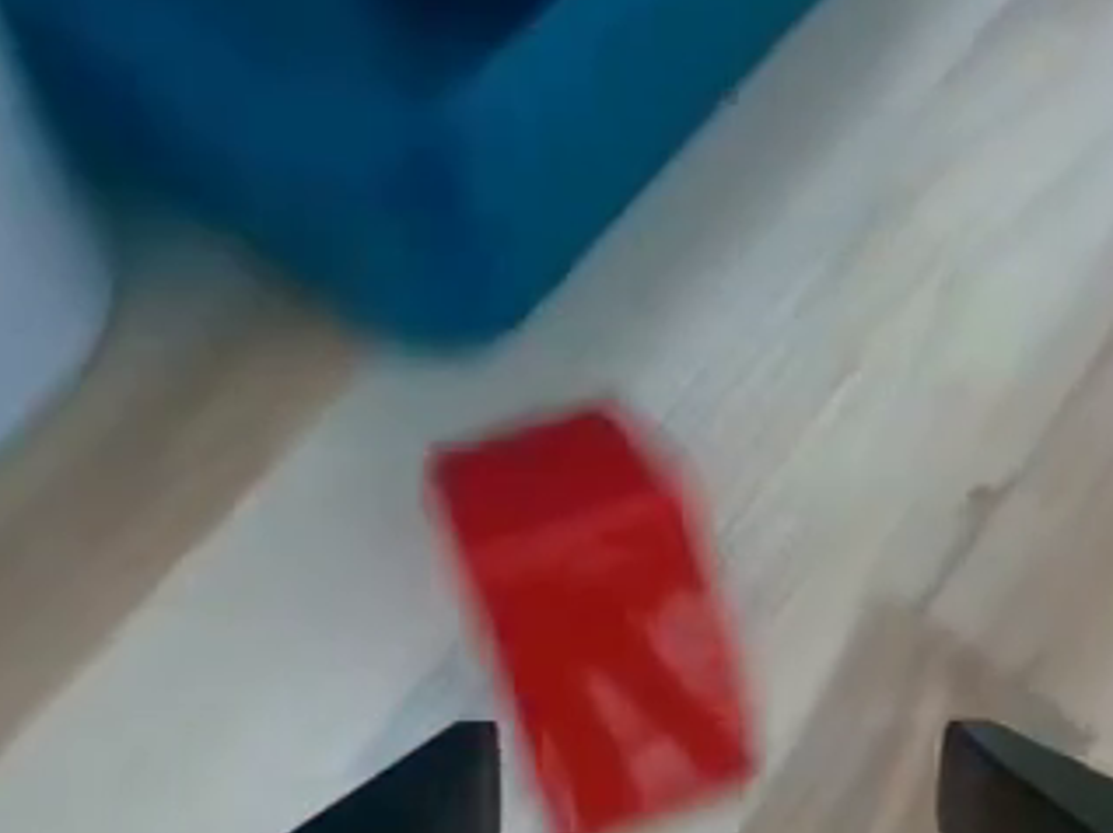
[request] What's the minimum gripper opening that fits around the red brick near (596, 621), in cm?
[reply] 3.0 centimetres.
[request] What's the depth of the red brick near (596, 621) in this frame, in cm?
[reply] 14.7 centimetres.
